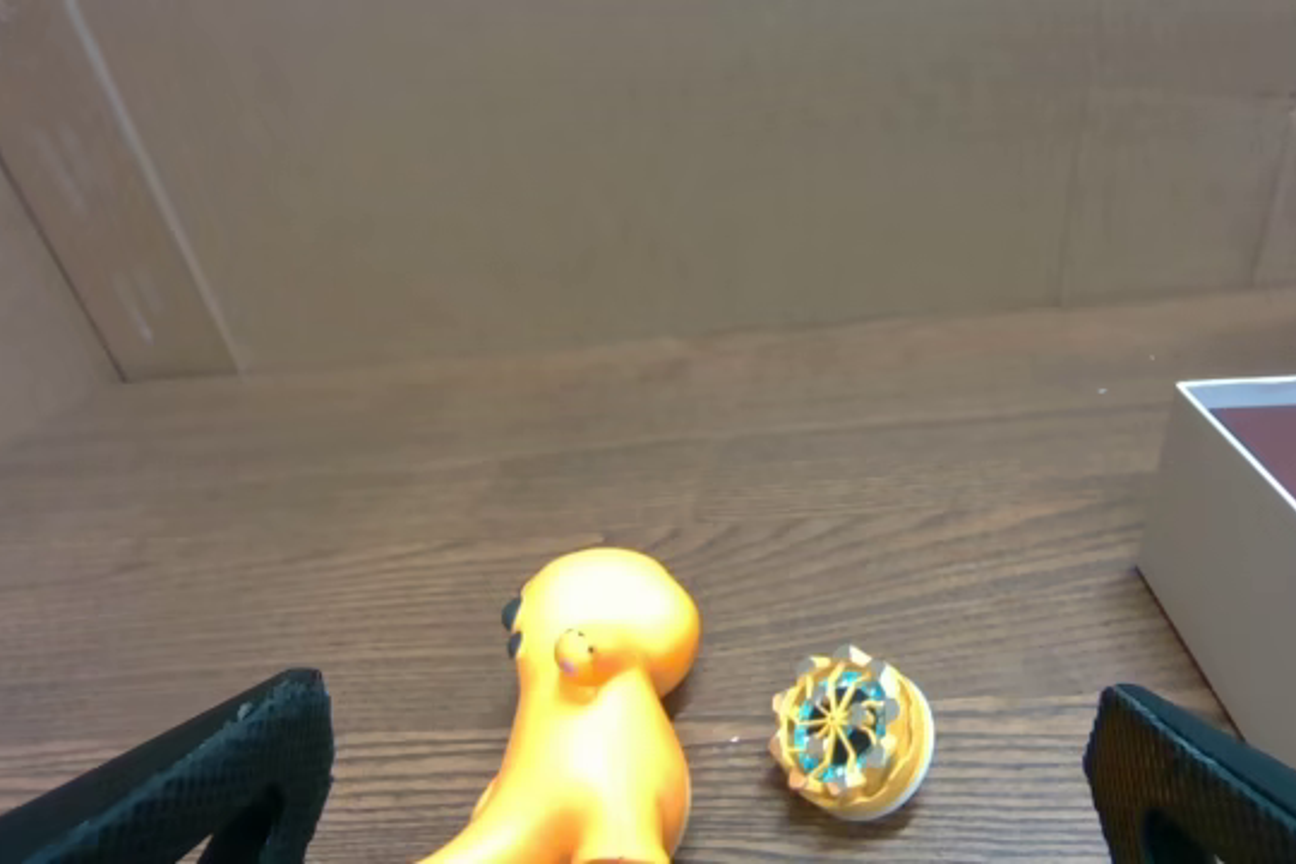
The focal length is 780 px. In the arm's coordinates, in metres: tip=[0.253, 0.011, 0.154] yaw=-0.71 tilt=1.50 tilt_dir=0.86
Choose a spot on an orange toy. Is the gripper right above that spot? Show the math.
Orange toy: pixel (586, 795)
Going straight down, the gripper lands: below the image
Error right in the image ≈ -0.042 m
Error up in the image ≈ 0.064 m
Image right, in the arm's axes = (cos(yaw), sin(yaw)) = (cos(-0.71), sin(-0.71)) = (0.758, -0.652)
Image up, in the arm's axes = (-sin(yaw), cos(yaw)) = (0.652, 0.758)
Move = error right * image right + error up * image up = -0.042 * (0.758, -0.652) + 0.064 * (0.652, 0.758) = (0.010, 0.076) m
Target = tip + move = (0.253, 0.011) + (0.010, 0.076) = (0.263, 0.087) m
Length of the move = sqrt(0.010^2 + 0.076^2) = 0.077 m
Lined up (within 0.02 m)? 0.077 >= 0.02, so no
